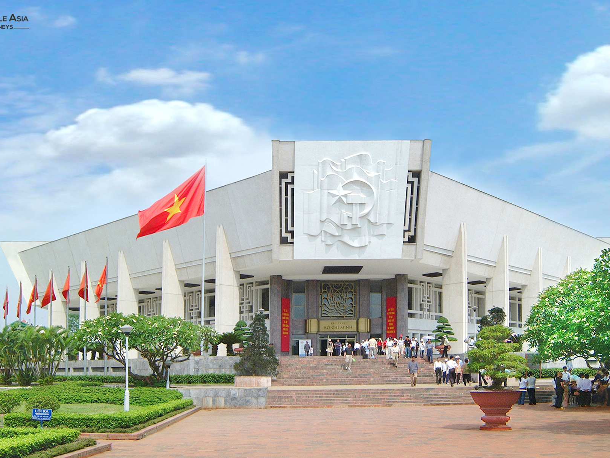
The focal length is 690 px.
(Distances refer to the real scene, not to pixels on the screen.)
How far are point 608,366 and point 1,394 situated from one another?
1932cm

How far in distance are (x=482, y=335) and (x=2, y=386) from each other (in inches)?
1004

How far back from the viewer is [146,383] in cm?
2772

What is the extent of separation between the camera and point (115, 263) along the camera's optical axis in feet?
154

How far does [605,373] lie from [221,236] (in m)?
21.9

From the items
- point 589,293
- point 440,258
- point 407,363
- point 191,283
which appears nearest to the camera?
point 589,293

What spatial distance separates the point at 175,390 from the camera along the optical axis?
75.7ft

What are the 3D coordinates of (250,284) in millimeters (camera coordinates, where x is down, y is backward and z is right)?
(3479, -43532, -3417)

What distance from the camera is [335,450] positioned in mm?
12422

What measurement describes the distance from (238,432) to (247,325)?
85.2 ft

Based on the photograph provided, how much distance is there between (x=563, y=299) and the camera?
26.6m

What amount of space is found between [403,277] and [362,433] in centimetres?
2570

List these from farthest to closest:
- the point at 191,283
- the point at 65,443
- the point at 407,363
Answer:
1. the point at 191,283
2. the point at 407,363
3. the point at 65,443

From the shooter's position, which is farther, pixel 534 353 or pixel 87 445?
pixel 534 353

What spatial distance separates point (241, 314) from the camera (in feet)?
144

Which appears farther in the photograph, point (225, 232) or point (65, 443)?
point (225, 232)

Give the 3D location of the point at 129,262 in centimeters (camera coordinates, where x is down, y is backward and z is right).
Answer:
(219, -4554, -1154)

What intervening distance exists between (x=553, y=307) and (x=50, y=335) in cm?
2236

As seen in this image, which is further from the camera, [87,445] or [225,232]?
[225,232]

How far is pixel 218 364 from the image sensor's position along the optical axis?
98.0ft

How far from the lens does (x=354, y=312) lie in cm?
4196

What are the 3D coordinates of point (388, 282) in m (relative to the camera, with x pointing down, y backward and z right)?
(3.23, -41.45, 5.02)

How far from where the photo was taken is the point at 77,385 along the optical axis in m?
26.8
